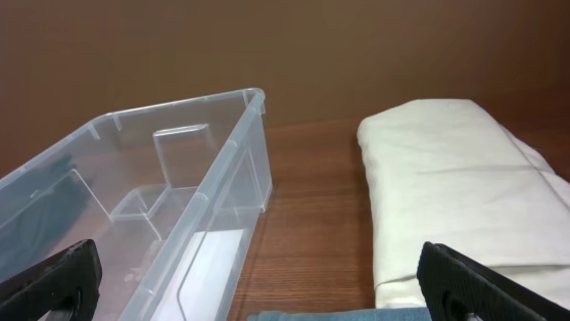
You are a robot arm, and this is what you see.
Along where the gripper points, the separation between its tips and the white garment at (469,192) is 19 cm.
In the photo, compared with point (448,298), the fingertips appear higher.
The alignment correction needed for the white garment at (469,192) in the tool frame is 19 cm to the right and 10 cm down.
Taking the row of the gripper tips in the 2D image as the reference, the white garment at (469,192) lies above it.
